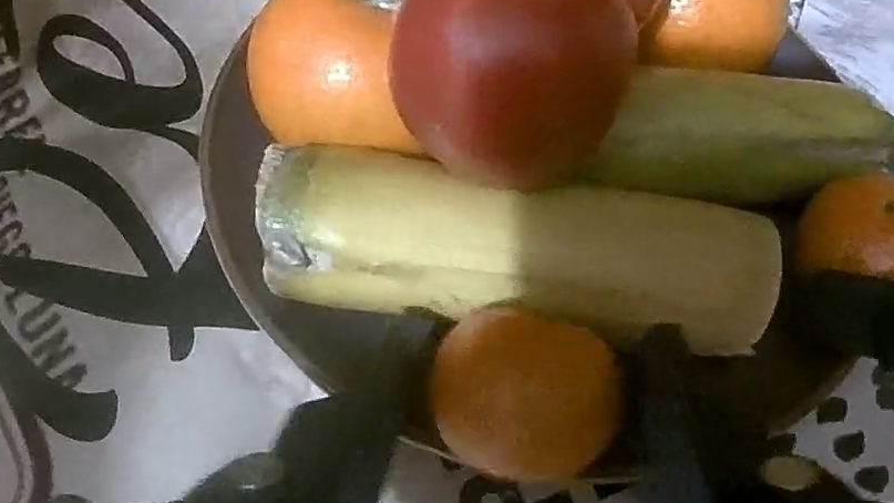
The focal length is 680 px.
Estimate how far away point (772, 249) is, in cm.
14.0
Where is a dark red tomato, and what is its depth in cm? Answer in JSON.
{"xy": [514, 42], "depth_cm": 10.9}
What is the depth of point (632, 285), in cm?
13.3
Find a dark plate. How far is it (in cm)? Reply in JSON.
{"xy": [785, 377], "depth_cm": 14.4}
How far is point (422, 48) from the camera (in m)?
0.11
